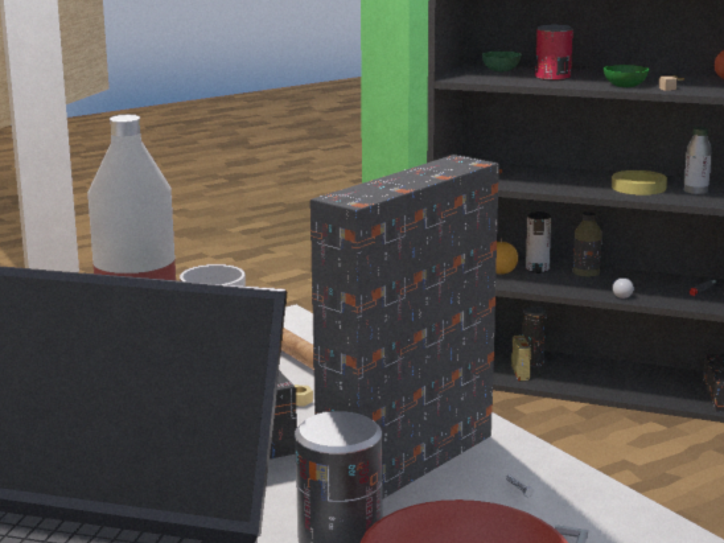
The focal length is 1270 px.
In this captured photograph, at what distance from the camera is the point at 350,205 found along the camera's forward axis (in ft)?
3.559

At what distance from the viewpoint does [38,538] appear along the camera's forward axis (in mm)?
1100

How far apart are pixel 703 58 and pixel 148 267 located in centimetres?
177.2

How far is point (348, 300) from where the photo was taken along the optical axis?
1.105 m

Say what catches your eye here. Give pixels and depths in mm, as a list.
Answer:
- box (408, 309): 1156 mm
- can (337, 484): 1059 mm
- laptop (66, 465): 1156 mm

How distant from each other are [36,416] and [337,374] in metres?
0.284

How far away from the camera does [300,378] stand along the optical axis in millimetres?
1450

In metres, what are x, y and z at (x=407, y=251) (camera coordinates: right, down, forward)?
(0.041, -0.018, 1.136)

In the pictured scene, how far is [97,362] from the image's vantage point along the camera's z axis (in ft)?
3.811

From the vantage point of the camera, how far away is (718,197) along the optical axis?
268.8 cm

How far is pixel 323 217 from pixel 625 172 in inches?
71.22

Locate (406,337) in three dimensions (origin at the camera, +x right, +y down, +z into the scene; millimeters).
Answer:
(40, 60, 1162)

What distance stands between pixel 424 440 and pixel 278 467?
0.148m

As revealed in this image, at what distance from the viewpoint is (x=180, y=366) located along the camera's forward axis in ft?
3.749

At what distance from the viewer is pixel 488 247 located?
123.3 centimetres
